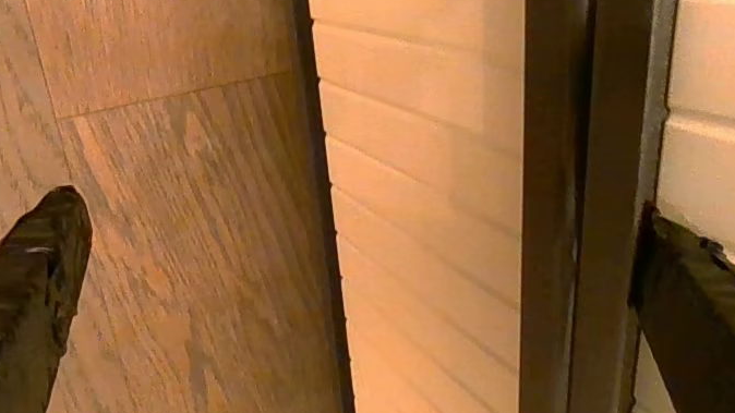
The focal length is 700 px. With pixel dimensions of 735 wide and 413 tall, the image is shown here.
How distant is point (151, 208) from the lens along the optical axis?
0.38m

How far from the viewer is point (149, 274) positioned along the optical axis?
38.6 centimetres

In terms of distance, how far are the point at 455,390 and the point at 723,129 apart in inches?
5.39

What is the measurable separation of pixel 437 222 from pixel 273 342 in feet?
0.81

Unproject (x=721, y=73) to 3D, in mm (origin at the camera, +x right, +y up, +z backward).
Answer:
(56, 21, -121)

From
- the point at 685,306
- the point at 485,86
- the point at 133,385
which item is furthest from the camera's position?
the point at 133,385

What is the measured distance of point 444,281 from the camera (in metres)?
0.22

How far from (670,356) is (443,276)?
10.9cm

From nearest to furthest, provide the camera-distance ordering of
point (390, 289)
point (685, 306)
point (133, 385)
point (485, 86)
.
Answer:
point (685, 306), point (485, 86), point (390, 289), point (133, 385)

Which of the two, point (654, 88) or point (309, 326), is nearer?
point (654, 88)

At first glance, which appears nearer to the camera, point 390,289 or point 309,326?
point 390,289

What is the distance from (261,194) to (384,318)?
155 millimetres

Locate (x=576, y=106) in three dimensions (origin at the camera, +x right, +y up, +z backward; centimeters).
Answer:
(3.8, 1.8, -13.6)

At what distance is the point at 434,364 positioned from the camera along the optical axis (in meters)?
0.24

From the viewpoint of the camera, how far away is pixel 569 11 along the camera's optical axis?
0.431ft

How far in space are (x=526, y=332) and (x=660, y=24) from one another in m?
0.07

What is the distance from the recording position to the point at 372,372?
0.980 feet

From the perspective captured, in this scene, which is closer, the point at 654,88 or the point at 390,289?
the point at 654,88

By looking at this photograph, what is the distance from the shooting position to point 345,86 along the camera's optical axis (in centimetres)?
25.5

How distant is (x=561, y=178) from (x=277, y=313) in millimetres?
314

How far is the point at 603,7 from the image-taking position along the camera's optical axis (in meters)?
0.13

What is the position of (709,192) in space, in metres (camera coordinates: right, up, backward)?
(0.058, 0.002, -0.128)

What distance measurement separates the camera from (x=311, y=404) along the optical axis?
0.47 meters
